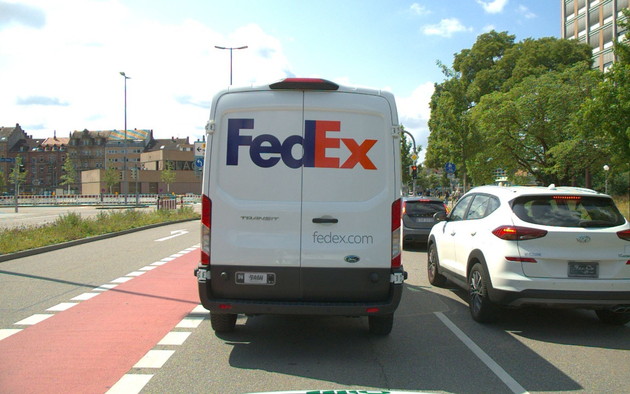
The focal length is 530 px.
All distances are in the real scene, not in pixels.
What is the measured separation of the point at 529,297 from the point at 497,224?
2.95ft

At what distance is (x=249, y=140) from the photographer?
16.3ft

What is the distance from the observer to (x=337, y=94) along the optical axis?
4.98 meters

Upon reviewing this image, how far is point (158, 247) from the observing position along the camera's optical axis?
47.3ft

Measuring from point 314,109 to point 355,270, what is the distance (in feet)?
4.85

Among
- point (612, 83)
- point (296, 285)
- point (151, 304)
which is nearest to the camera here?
point (296, 285)

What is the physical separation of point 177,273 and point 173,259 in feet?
6.86

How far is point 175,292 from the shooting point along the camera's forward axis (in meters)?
8.15

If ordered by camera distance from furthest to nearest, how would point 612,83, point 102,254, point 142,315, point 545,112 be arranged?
1. point 545,112
2. point 612,83
3. point 102,254
4. point 142,315

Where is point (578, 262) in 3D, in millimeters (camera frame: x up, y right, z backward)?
(-715, 2842, -5822)

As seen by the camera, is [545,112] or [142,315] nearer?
[142,315]

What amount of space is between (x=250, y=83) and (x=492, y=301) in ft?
12.1

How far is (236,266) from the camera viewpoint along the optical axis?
489cm

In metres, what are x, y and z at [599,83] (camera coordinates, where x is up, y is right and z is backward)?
(3.43, 9.12, -17.26)

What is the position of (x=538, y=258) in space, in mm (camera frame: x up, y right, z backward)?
(-702, 2476, -6013)

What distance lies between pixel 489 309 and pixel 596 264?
4.08ft

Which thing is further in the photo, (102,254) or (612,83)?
(612,83)

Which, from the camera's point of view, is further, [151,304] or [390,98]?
[151,304]

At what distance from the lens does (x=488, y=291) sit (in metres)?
6.35

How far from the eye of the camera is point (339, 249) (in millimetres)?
4870

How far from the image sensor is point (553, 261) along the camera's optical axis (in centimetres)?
584

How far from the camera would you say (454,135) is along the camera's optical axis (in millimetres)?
20059

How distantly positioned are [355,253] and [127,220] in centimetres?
1854
